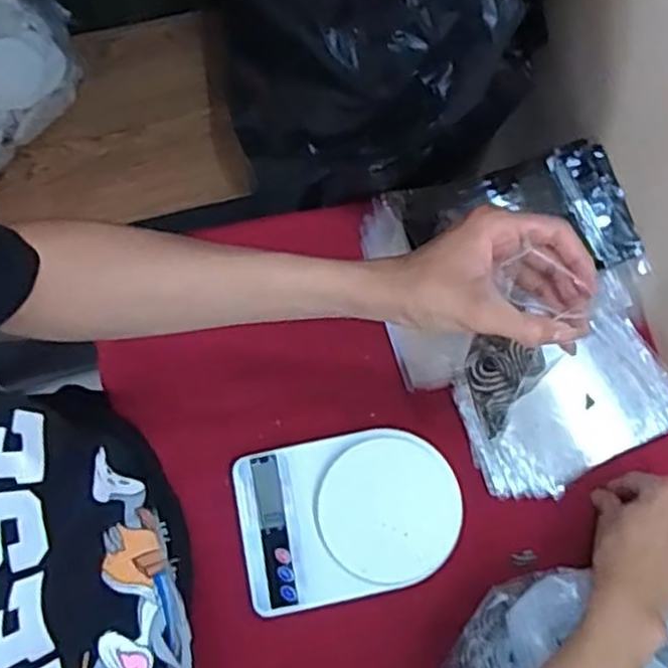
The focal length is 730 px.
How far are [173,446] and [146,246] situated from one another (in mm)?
251

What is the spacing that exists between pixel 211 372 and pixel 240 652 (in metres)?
0.233

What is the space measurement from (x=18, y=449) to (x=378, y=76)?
38.8 centimetres

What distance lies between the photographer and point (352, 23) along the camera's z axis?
571 millimetres

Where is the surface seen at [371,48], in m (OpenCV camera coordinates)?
(0.030, -0.226, 0.568)

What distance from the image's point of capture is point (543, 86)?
706 mm

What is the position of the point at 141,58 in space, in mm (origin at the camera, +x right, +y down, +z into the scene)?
(-266, -380, 1001)

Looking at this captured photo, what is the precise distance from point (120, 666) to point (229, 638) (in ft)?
0.747

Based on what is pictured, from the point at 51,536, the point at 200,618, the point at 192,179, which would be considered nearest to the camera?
the point at 51,536

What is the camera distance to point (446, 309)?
448 millimetres

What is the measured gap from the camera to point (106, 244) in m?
0.453

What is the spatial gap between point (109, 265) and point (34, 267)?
0.141ft

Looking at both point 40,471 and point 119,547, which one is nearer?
point 40,471

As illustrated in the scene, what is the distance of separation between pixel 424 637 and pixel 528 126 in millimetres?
490

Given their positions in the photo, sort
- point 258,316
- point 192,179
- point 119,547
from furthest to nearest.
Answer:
point 192,179 > point 258,316 > point 119,547

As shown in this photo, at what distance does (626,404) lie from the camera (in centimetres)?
64.4

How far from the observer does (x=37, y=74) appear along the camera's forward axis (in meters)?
0.828

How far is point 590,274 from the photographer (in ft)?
1.526

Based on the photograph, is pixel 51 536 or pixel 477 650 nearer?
pixel 51 536

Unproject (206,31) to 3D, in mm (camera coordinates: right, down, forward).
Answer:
(-176, -419, 1000)

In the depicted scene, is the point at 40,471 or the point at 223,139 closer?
the point at 40,471

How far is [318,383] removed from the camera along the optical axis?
2.180 feet

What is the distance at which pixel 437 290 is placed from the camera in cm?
44.9
